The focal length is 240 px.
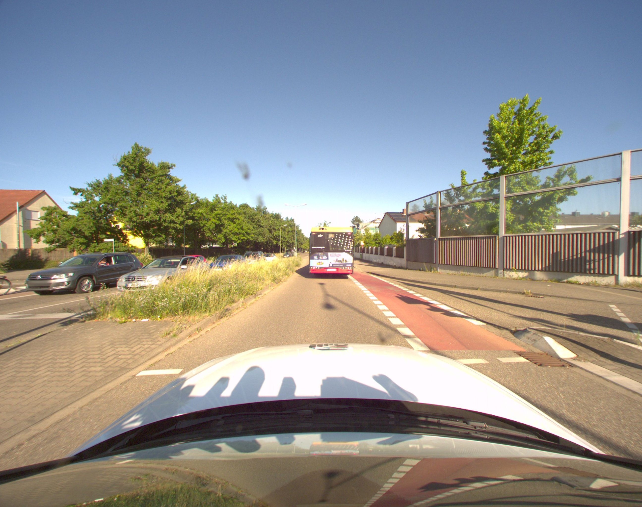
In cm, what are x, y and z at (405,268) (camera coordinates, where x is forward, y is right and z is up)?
(2037, 678, -136)

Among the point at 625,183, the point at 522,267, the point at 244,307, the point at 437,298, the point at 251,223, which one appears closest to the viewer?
the point at 244,307

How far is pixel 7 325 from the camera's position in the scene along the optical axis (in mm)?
5518

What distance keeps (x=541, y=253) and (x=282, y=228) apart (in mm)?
66321

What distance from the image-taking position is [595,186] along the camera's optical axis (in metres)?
10.2

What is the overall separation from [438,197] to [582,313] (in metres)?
11.4

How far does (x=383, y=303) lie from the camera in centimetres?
726

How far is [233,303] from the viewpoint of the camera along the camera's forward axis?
21.9 ft

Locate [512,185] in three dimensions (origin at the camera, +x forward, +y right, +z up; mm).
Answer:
(12366, 9627, 3363)

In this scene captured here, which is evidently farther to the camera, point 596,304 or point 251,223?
point 251,223

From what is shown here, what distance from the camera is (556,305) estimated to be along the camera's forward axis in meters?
7.12

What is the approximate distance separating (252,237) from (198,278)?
53.1 meters

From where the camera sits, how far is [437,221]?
16.3 meters

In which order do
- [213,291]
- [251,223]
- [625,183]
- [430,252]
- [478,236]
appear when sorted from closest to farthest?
[213,291], [625,183], [478,236], [430,252], [251,223]

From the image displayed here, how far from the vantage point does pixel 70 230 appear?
2371cm

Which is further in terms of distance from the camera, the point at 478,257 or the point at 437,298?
the point at 478,257

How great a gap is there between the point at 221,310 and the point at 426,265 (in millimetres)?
15467

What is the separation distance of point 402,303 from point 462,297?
260 centimetres

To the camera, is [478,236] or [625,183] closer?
[625,183]

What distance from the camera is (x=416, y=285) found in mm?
11902

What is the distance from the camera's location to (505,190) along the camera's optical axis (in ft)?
41.2

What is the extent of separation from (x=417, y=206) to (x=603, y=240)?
34.0 ft

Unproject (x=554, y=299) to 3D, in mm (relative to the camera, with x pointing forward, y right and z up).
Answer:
(8024, 7648, -1574)
